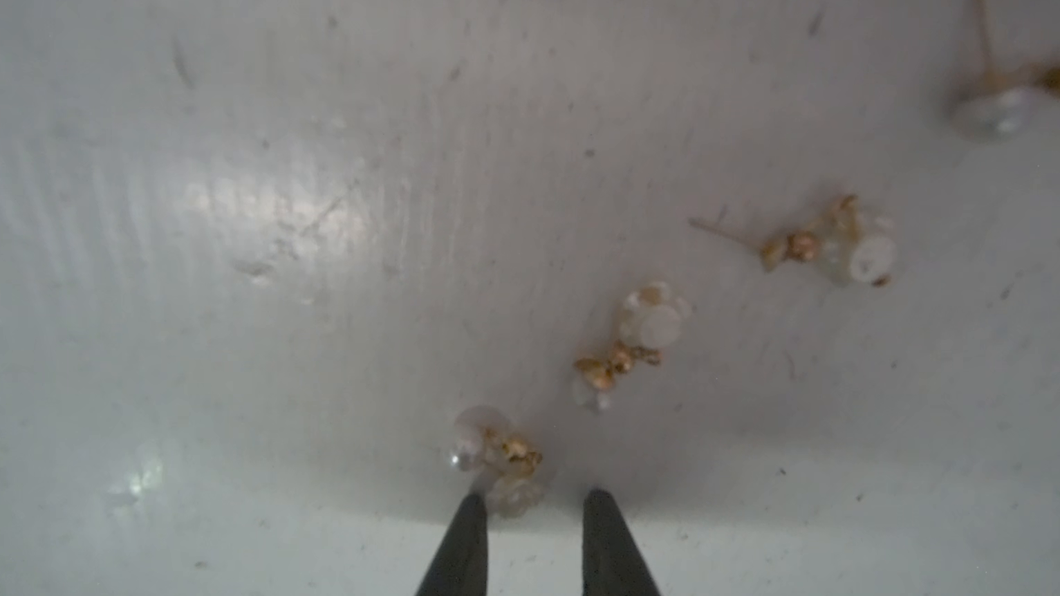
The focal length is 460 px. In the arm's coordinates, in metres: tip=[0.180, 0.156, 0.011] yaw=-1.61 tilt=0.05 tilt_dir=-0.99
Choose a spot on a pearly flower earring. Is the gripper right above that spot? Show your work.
Pearly flower earring: pixel (487, 448)
Where the gripper would land: (515, 513)
Offset right in the picture ≈ -0.006 m
Offset up in the picture ≈ 0.017 m
Picture right, in the arm's axes = (cos(yaw), sin(yaw)) = (cos(-1.61), sin(-1.61)) = (-0.039, -0.999)
Picture up, in the arm's axes = (-sin(yaw), cos(yaw)) = (0.999, -0.039)
Move = offset right × picture right + offset up × picture up = -0.006 × (-0.039, -0.999) + 0.017 × (0.999, -0.039) = (0.017, 0.005) m
Target = tip + move = (0.180, 0.156) + (0.017, 0.005) = (0.197, 0.161) m
Distance to move = √(0.017² + 0.005²) = 0.018 m
Lined up (within 0.02 m)? 0.018 < 0.02, so yes
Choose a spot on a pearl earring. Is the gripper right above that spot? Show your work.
Pearl earring: pixel (653, 312)
Where the gripper would land: (515, 513)
Offset right in the picture ≈ 0.020 m
Offset up in the picture ≈ 0.045 m
Picture right, in the arm's axes = (cos(yaw), sin(yaw)) = (cos(-1.61), sin(-1.61)) = (-0.039, -0.999)
Picture up, in the arm's axes = (-sin(yaw), cos(yaw)) = (0.999, -0.039)
Move = offset right × picture right + offset up × picture up = 0.020 × (-0.039, -0.999) + 0.045 × (0.999, -0.039) = (0.044, -0.022) m
Target = tip + move = (0.180, 0.156) + (0.044, -0.022) = (0.224, 0.134) m
Distance to move = √(0.044² + (-0.022)²) = 0.049 m
Lined up (within 0.02 m)? 0.049 ≥ 0.02, so no
